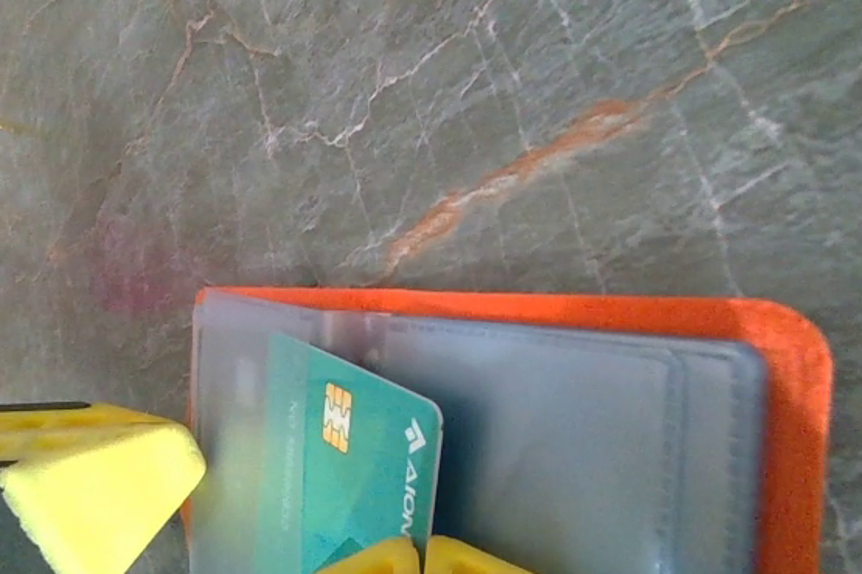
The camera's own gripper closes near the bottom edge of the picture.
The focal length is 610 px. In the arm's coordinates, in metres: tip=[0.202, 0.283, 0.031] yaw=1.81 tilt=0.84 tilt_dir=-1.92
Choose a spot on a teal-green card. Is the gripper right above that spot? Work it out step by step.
Teal-green card: at (351, 444)
Going straight down, the gripper lands at: (491, 543)
Gap right in the picture: about -0.017 m
Gap up in the picture: about 0.018 m
Picture right, in the arm's axes = (cos(yaw), sin(yaw)) = (cos(1.81), sin(1.81)) = (-0.237, 0.972)
Picture up, in the arm's axes = (-sin(yaw), cos(yaw)) = (-0.972, -0.237)
Move = gap right * picture right + gap up * picture up = -0.017 * (-0.237, 0.972) + 0.018 * (-0.972, -0.237) = (-0.013, -0.021) m
Goal = tip + move = (0.202, 0.283) + (-0.013, -0.021) = (0.189, 0.262) m
Distance to move = sqrt((-0.013)^2 + (-0.021)^2) = 0.025 m
Lined up (within 0.02 m)? 0.025 >= 0.02, so no
